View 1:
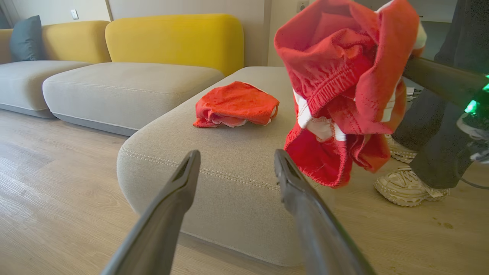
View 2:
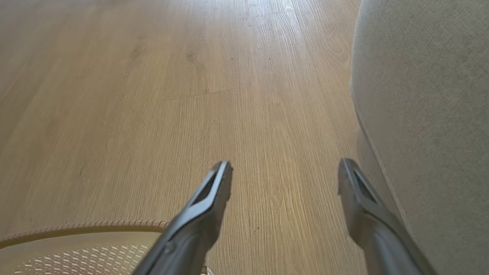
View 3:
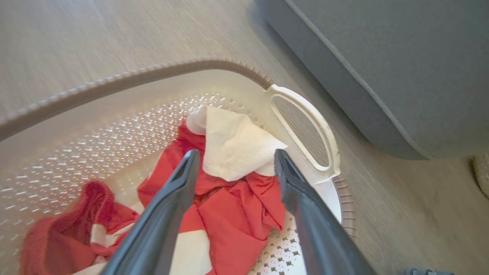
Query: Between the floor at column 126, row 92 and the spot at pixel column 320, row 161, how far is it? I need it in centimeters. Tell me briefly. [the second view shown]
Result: approx 50.7 centimetres
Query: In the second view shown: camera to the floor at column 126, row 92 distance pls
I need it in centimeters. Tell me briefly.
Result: The camera is 69.7 centimetres from the floor at column 126, row 92.
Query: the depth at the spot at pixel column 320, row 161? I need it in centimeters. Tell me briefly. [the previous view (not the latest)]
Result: It's about 46.2 centimetres away.
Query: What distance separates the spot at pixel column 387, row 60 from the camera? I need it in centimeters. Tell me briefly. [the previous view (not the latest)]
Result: Maybe 23.0 centimetres.
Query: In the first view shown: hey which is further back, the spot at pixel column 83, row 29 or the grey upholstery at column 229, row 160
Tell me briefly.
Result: Farther: the spot at pixel column 83, row 29
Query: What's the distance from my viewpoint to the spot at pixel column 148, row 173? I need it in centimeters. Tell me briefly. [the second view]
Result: It's 53.5 centimetres away.
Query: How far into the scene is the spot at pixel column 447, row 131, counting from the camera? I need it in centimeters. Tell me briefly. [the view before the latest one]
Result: The camera is 16.3 centimetres from the spot at pixel column 447, row 131.
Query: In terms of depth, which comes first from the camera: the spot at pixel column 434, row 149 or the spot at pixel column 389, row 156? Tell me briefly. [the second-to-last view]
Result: That's the spot at pixel column 434, row 149.
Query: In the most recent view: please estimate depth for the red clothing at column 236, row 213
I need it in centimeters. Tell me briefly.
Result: Roughly 21.4 centimetres from the viewpoint.
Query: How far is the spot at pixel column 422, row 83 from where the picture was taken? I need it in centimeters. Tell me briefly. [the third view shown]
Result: 26.3 centimetres.
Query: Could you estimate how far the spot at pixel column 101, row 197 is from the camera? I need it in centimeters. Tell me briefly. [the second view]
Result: Depth: 52.8 centimetres.
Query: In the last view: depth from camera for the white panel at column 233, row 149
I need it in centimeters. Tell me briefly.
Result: About 21.6 centimetres.
